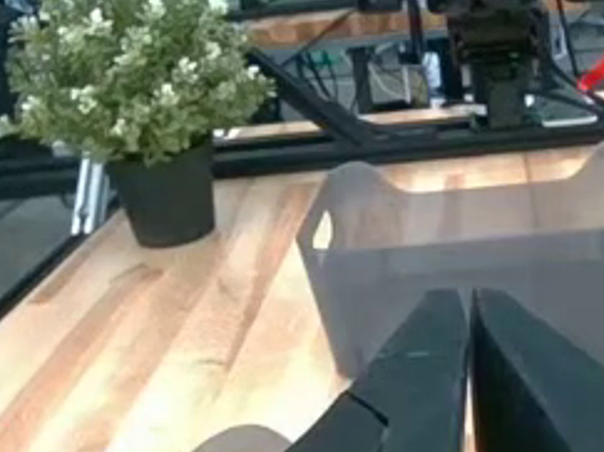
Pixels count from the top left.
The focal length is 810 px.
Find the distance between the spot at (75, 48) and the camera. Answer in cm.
56.0 centimetres
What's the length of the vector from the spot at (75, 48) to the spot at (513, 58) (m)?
0.377 metres
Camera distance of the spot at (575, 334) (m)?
0.402 metres
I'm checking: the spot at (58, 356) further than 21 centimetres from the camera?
Yep
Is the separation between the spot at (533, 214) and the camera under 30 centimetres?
Nope
